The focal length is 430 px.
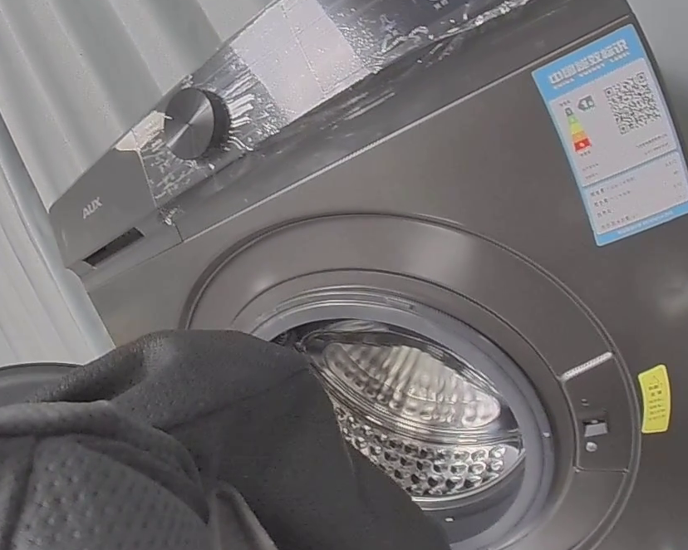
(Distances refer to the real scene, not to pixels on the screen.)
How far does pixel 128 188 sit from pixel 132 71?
665 mm

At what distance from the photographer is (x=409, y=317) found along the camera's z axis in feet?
1.12

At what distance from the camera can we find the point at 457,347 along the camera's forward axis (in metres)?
0.34

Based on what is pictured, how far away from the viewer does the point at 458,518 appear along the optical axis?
1.525 ft

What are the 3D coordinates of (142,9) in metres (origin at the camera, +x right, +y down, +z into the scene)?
(-0.380, -0.564, 0.738)

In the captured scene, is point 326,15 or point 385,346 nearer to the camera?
point 326,15

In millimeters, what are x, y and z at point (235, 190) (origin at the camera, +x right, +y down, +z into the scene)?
(-86, -69, 343)

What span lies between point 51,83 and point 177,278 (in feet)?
2.99

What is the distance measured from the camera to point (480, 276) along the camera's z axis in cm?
31.3

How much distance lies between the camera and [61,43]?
0.83 metres

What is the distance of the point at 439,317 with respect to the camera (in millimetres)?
337

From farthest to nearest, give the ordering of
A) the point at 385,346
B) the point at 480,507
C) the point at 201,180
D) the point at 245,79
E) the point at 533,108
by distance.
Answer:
1. the point at 385,346
2. the point at 480,507
3. the point at 201,180
4. the point at 245,79
5. the point at 533,108

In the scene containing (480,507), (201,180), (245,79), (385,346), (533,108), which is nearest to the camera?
(533,108)

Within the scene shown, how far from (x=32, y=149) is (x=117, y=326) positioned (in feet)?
2.92

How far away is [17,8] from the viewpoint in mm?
821

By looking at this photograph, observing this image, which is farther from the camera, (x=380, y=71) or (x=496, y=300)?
(x=496, y=300)

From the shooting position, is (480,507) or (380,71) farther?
(480,507)

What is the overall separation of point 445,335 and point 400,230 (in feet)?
0.28

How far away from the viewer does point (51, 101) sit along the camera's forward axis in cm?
91.2

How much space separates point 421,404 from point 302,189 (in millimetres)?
481

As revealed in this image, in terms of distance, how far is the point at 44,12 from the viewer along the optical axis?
2.638 feet

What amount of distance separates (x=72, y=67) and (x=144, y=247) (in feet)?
2.56

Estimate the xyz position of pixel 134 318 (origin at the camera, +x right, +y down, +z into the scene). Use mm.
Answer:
(-242, 55, 466)
